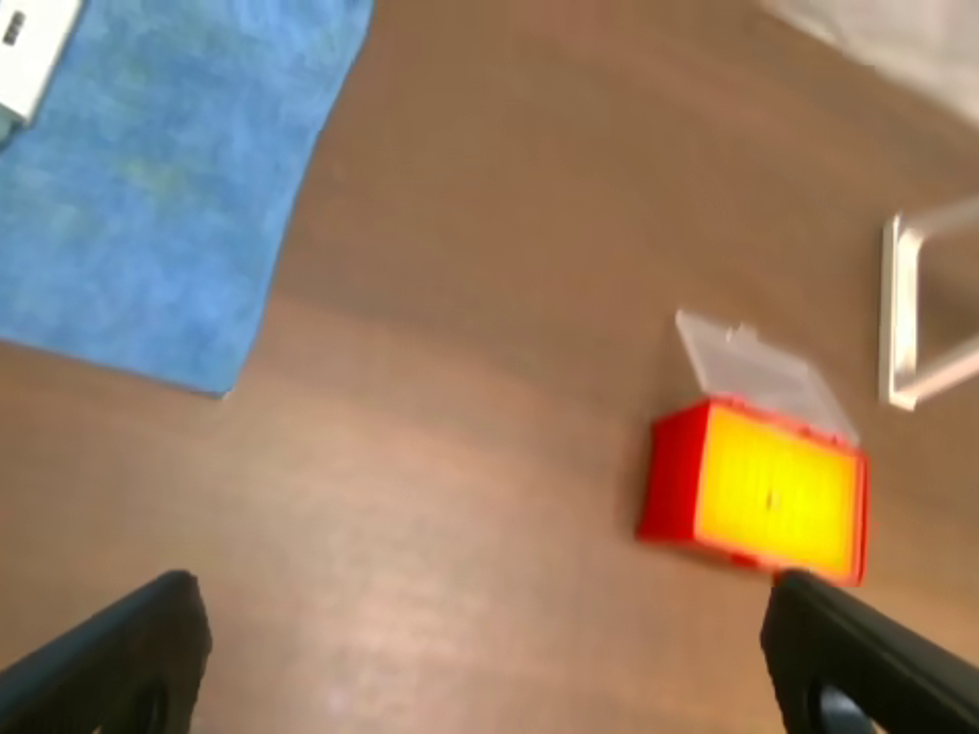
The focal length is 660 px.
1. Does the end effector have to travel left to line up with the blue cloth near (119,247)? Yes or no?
yes
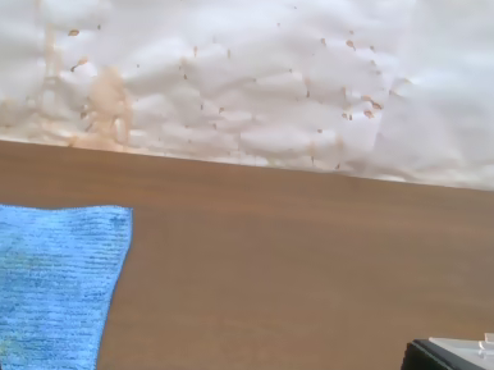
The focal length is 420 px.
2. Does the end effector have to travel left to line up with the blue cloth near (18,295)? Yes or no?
yes
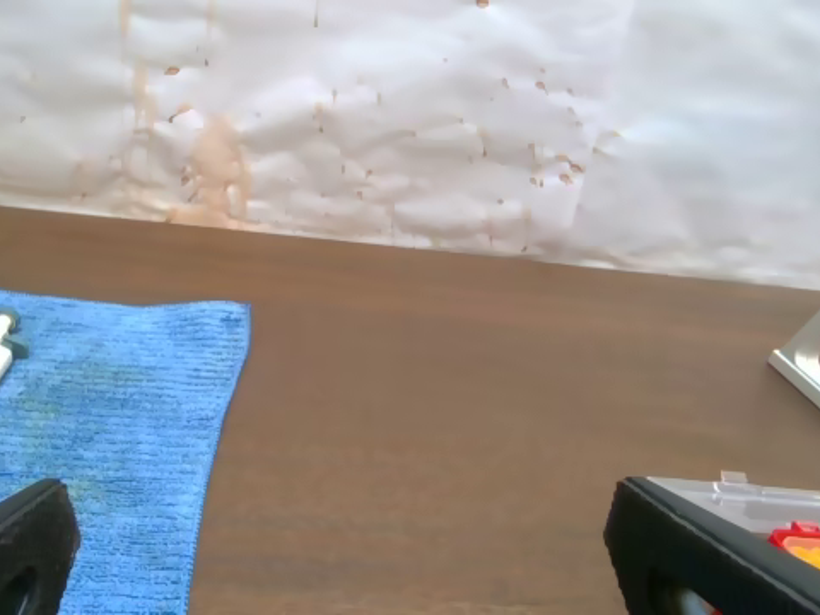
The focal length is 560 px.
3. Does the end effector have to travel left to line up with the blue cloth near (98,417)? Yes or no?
yes
